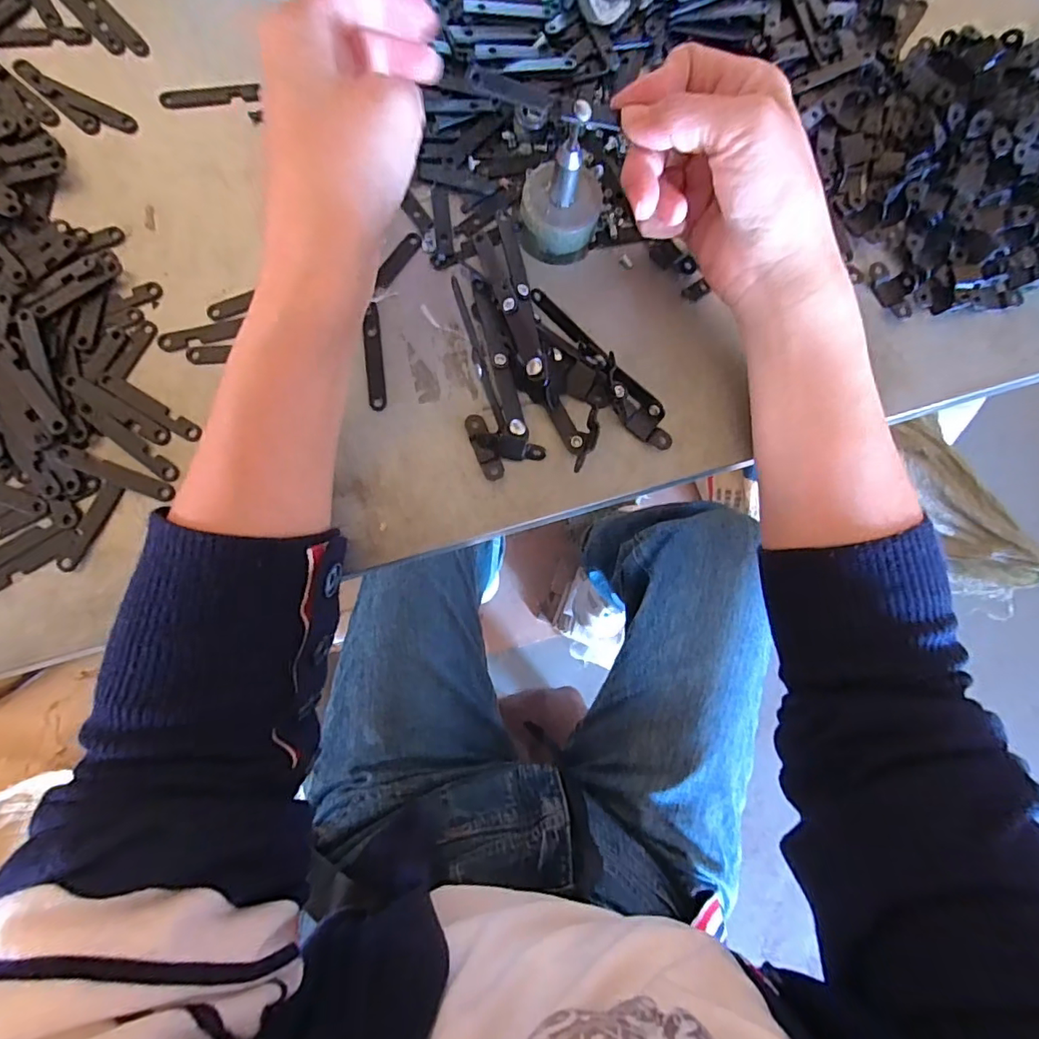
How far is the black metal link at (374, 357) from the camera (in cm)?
26.6
